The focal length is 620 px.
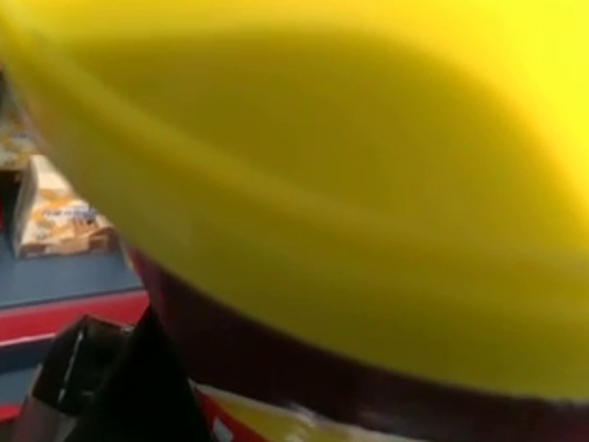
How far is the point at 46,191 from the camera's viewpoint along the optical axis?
0.619 metres

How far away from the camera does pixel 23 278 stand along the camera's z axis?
680 millimetres

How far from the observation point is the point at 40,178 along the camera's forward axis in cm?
61.7

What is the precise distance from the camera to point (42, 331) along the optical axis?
69.1 centimetres

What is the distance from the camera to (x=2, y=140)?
0.659 metres

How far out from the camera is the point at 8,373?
3.138ft

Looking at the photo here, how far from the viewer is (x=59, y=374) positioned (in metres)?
0.240

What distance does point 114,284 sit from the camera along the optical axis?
73.0 cm
